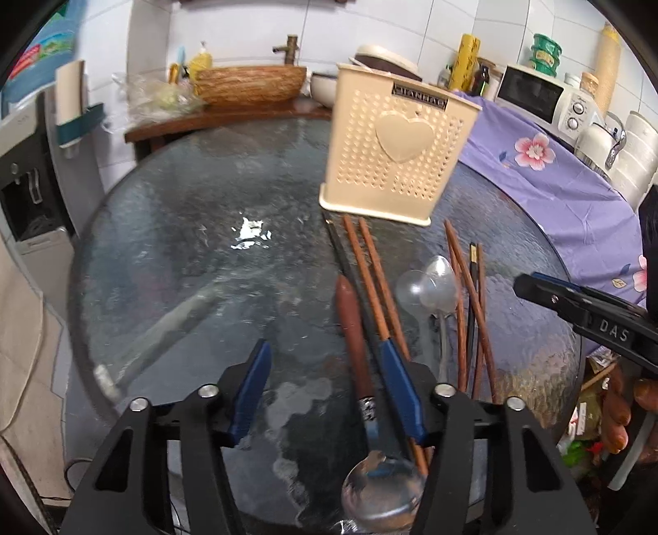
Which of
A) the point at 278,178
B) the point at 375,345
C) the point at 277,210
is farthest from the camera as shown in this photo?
the point at 278,178

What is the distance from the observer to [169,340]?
14.5 cm

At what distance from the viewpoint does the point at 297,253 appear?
219 millimetres

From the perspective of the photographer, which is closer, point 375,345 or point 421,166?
point 375,345

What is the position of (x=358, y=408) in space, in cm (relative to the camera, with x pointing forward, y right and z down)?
(13.7, 1.8, 8.0)

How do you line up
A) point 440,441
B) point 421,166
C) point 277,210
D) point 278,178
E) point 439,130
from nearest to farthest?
point 440,441
point 439,130
point 421,166
point 277,210
point 278,178

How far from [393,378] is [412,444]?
0.065 meters

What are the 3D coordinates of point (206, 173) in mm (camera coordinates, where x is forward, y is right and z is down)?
(303, -171, -144)

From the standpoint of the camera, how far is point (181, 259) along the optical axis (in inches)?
7.65

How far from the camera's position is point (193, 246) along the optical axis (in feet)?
0.677

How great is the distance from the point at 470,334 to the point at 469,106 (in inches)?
8.12

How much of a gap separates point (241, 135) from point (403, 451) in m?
0.547

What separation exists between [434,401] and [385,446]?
0.247ft

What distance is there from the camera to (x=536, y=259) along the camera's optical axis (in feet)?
0.973

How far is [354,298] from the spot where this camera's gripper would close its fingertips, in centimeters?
5.5

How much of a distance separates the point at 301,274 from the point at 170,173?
27.7 cm

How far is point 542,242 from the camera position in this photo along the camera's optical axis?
345mm

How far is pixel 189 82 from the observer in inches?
24.43

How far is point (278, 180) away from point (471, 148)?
70.0 cm

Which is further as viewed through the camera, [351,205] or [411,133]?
[351,205]

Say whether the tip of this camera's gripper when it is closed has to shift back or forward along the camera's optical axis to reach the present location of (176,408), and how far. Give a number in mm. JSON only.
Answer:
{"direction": "back", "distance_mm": 64}

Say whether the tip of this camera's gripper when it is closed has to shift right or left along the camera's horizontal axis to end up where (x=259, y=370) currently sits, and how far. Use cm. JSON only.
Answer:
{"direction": "left", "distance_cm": 2.7}

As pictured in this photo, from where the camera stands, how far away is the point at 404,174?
233mm

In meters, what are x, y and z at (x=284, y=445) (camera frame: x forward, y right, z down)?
(0.116, -0.024, 0.094)

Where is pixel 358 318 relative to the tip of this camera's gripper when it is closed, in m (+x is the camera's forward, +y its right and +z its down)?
(0.039, 0.021, -0.006)

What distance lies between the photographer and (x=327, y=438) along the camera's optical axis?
4.82 inches

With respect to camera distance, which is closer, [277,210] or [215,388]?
[215,388]
